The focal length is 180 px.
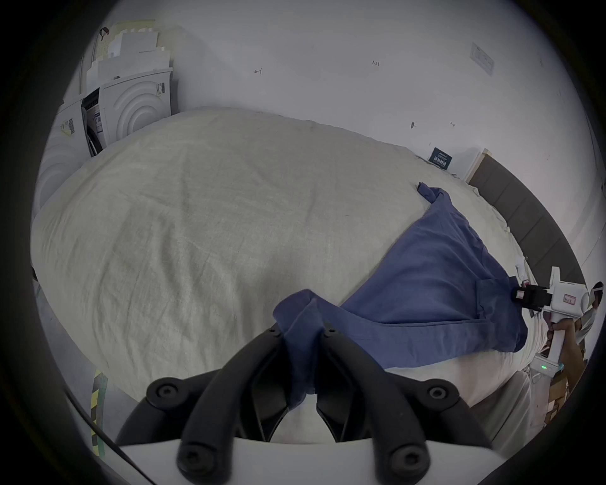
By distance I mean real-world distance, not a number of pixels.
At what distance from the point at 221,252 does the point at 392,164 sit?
2.116ft

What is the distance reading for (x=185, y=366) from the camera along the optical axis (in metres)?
0.121

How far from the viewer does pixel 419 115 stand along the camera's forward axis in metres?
0.764

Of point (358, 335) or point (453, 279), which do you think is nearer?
point (358, 335)

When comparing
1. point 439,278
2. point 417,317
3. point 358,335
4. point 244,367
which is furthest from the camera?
point 439,278

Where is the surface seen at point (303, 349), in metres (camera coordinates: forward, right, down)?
(0.088, 0.000, 0.059)

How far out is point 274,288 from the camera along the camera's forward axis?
201 millimetres

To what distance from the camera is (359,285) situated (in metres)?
0.227

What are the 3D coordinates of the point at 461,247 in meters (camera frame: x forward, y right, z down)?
(0.328, 0.390, 0.011)

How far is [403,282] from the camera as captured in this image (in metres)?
0.233

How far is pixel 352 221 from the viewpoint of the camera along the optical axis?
1.000 ft

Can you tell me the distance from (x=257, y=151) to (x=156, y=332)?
0.436m

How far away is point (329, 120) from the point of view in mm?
907

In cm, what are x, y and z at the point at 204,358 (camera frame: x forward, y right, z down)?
(13.3, -9.6, 11.2)

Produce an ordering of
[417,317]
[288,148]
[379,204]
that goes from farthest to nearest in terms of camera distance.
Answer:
1. [288,148]
2. [379,204]
3. [417,317]

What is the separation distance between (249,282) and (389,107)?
3.867 feet

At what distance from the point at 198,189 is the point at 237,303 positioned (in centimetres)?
22.7

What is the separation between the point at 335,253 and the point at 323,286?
0.193ft

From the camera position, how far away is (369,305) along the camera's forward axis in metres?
0.203

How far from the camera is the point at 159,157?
33.9 cm

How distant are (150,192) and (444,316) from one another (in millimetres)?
552

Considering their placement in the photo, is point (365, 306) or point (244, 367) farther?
point (365, 306)

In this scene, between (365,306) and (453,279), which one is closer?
(365,306)
